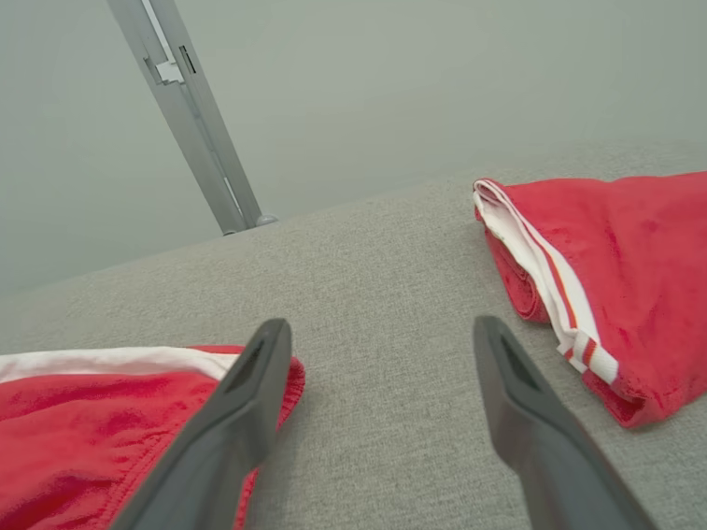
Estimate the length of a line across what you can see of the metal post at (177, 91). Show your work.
Real span ≈ 7.1 cm
Edge pixels: (157, 101), (205, 78)
Apparent span = √((205 - 157)² + (101 - 78)²) = 53 px
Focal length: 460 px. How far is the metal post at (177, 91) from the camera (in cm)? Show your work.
Depth = focal length × real span / apparent span = 460 × 7.1 / 53 = 61.6 cm
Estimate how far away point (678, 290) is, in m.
0.22
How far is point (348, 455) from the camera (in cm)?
20.8
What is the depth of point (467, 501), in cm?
18.2
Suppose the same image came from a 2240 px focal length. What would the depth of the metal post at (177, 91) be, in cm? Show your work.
Depth = focal length × real span / apparent span = 2240 × 7.1 / 53 = 300.1 cm
